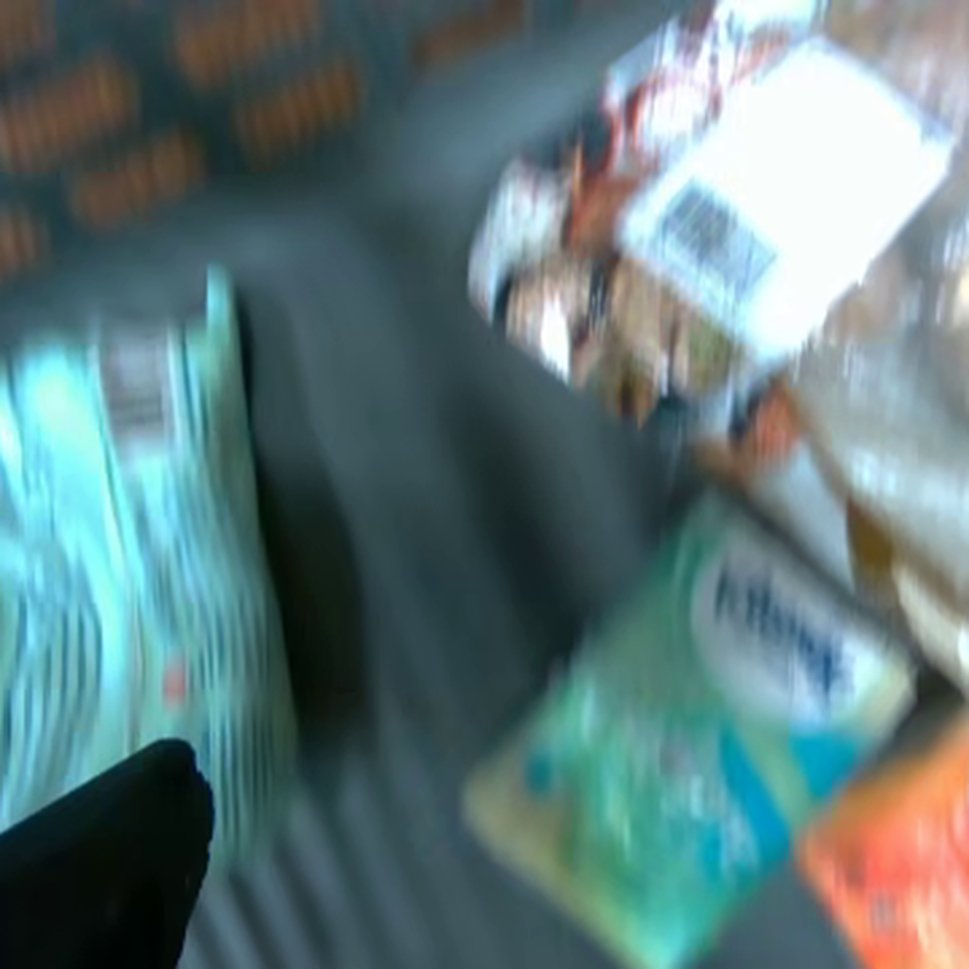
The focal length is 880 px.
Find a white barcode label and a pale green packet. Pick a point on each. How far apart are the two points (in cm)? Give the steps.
White barcode label: at (763, 227), depth ≈ 16.0 cm
Pale green packet: at (730, 698), depth ≈ 15.6 cm
Offset across the image ≈ 8.5 cm
Depth offset = 16.0 - 15.6 = 0.4 cm
Total distance = √(offset across the image² + depth offset²) = √(8.5² + 0.4²) = 8.5 cm
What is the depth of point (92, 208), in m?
0.18
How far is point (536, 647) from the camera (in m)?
0.19
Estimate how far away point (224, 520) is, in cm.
17.2
